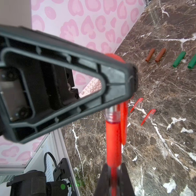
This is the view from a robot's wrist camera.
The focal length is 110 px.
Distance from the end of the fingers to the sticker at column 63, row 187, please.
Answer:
It's 326 millimeters.
